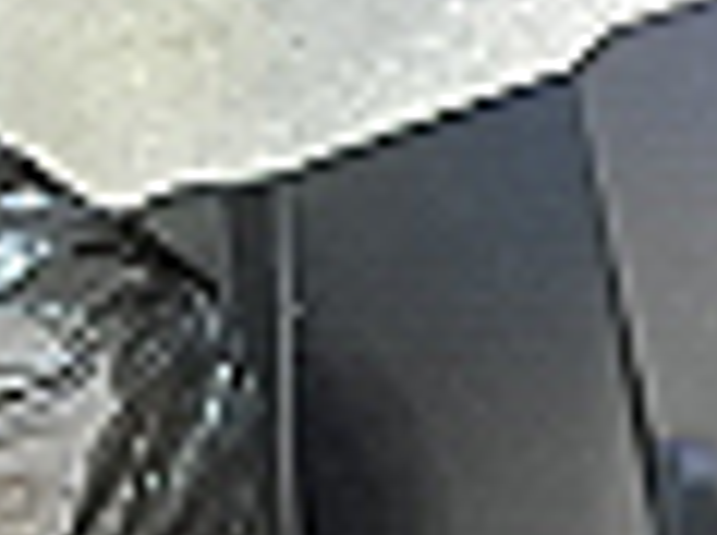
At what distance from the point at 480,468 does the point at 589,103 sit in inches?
6.41

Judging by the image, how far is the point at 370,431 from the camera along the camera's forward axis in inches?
19.17

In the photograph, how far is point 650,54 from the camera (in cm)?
45.5

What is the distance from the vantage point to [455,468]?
46.4cm

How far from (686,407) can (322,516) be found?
16.2 centimetres

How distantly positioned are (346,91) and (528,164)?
40.3 centimetres

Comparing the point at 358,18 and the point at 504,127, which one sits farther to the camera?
the point at 358,18

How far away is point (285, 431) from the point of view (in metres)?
0.49

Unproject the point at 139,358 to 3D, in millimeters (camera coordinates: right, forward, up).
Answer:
(-69, 375, -30)

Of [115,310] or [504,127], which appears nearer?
[115,310]

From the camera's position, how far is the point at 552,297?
464 mm

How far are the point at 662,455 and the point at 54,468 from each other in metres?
0.22

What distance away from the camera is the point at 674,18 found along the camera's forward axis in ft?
1.48

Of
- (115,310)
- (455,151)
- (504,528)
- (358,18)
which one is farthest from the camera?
(358,18)

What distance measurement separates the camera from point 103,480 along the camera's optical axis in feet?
1.17

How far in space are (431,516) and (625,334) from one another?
11.2 centimetres

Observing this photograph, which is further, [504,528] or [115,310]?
[504,528]

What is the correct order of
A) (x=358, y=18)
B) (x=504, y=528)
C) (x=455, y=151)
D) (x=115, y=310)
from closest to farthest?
1. (x=115, y=310)
2. (x=504, y=528)
3. (x=455, y=151)
4. (x=358, y=18)

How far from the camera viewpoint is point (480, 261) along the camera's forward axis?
19.24 inches

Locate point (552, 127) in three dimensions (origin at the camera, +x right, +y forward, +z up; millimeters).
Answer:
(86, 483, 62)

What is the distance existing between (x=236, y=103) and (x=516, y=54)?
24.4cm

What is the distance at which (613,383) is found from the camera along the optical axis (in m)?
0.44

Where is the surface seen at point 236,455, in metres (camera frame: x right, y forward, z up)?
(-0.042, 0.404, -0.068)
